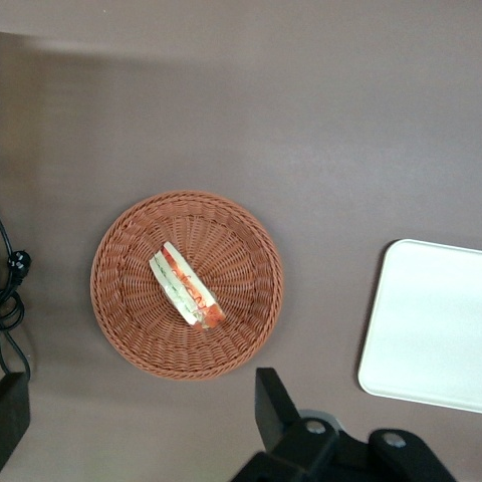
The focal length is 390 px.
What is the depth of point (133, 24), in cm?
61.2
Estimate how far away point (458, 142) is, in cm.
60.6
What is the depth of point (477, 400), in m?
0.644
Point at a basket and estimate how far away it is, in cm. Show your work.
Position in the image: (224, 243)
Edge pixels: (91, 285), (282, 285)
Apparent size = 282 − 91 = 191 px
Physical size ≈ 29.2 cm
Depth = focal length × physical size ÷ apparent size = 390 × 29.2 ÷ 191 = 59.6 cm
